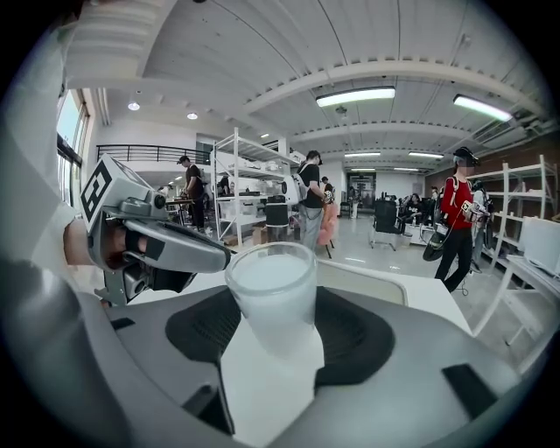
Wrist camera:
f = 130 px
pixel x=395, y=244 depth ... 250 centimeters
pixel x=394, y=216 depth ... 235 centimeters
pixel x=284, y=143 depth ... 351 centimeters
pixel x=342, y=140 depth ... 381 centimeters
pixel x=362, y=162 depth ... 514 centimeters
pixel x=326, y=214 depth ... 230 centimeters
